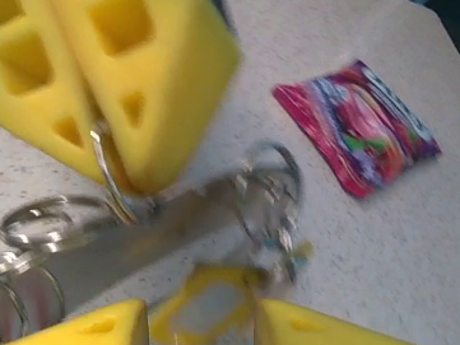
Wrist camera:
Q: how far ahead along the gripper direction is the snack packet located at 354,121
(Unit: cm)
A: 35.2 centimeters or so.
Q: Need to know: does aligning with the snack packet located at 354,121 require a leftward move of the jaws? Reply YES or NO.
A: NO
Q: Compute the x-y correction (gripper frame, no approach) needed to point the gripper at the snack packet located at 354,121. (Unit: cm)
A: Go 14.5 centimeters right and 11.6 centimeters down.
